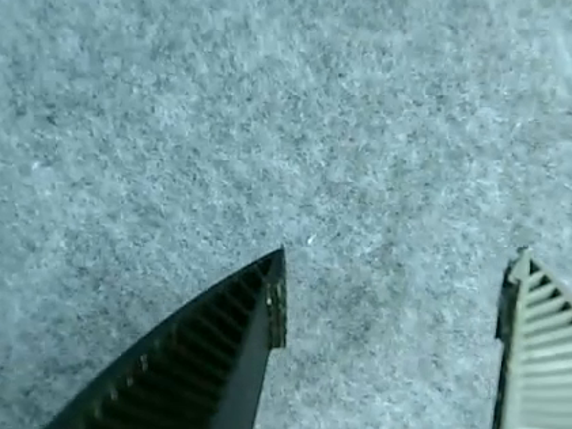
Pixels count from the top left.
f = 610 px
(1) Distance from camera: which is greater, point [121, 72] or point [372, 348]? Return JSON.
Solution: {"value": "point [372, 348]"}
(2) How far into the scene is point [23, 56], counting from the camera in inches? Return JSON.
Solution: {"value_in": 5.7}
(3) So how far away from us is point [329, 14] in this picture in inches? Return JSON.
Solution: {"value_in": 5.6}
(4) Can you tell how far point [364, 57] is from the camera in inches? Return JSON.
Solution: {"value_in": 5.8}
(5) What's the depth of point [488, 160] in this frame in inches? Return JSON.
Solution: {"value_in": 6.0}
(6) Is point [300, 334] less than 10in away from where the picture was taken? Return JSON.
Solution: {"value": true}
